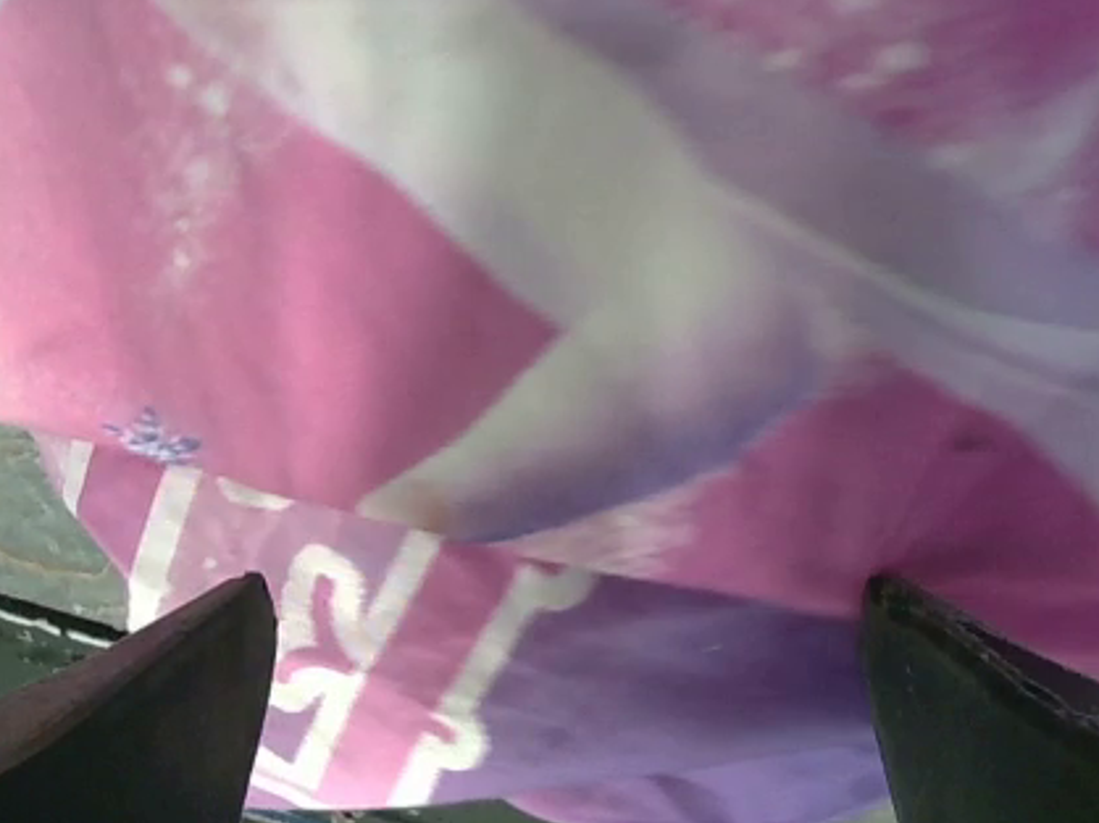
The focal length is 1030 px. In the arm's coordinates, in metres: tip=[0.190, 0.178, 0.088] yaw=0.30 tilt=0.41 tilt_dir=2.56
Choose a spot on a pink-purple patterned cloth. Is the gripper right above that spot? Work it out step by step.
Pink-purple patterned cloth: at (556, 264)
Spot straight below the gripper: (569, 598)
Offset right in the image ≈ -0.001 m
Offset up in the image ≈ 0.053 m
Image right, in the arm's axes = (cos(yaw), sin(yaw)) = (cos(0.30), sin(0.30)) = (0.955, 0.296)
Image up, in the arm's axes = (-sin(yaw), cos(yaw)) = (-0.296, 0.955)
Move = offset right · image right + offset up · image up = -0.001 · (0.955, 0.296) + 0.053 · (-0.296, 0.955) = (-0.017, 0.050) m
New position = tip + move = (0.190, 0.178) + (-0.017, 0.050) = (0.173, 0.228) m
Distance to move = √((-0.017)² + 0.050²) = 0.053 m
Lined up (within 0.02 m)? 0.053 ≥ 0.02, so no
